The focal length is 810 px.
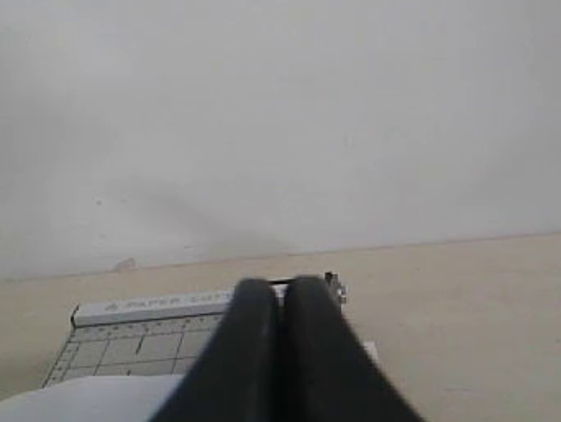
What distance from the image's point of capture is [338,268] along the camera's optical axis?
0.695m

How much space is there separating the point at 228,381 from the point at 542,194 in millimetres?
639

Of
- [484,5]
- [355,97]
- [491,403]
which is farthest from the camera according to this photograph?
[355,97]

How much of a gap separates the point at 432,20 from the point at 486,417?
300mm

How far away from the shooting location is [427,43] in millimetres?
640

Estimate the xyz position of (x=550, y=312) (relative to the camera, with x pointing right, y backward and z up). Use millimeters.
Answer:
(192, -593, -71)

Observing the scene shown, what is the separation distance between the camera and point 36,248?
0.751 metres

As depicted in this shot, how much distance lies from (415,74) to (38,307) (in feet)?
1.220

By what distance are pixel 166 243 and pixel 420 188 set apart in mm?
232

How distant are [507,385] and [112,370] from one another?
0.815 feet

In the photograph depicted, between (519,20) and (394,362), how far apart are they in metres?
0.280

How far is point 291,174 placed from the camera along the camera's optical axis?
0.699 m

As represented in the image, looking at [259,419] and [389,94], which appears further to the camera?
[389,94]

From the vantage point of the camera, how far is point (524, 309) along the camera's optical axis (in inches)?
23.70

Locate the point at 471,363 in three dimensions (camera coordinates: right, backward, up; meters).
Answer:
(0.125, -0.550, -0.098)

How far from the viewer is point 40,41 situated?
0.669m

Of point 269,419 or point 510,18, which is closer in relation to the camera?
point 269,419

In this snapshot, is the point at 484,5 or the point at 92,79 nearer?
the point at 484,5

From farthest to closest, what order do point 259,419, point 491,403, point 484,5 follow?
point 484,5 > point 491,403 > point 259,419

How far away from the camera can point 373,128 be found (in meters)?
0.675

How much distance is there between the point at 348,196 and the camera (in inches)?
27.69

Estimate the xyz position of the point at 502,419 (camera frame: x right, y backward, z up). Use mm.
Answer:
(130, -498, -120)

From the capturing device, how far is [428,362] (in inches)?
22.00
